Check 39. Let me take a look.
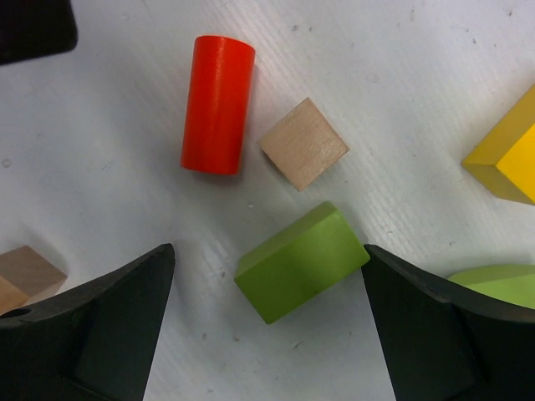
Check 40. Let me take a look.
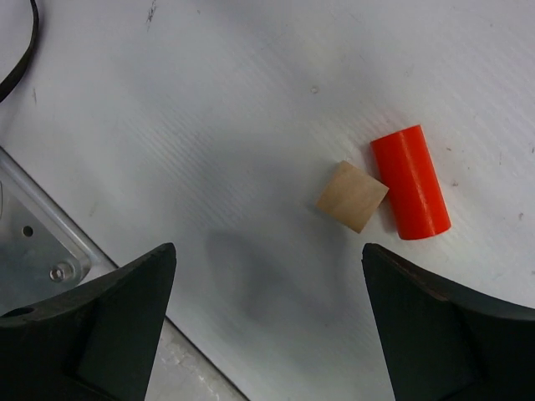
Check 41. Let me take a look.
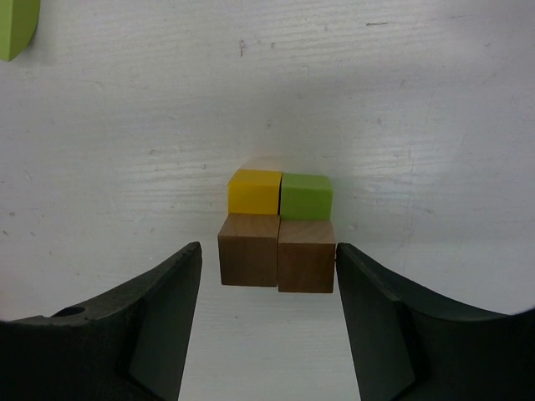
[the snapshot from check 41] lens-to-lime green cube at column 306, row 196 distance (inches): 6.0
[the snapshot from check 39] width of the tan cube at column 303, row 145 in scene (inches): 1.0
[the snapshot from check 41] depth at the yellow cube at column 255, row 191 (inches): 6.1
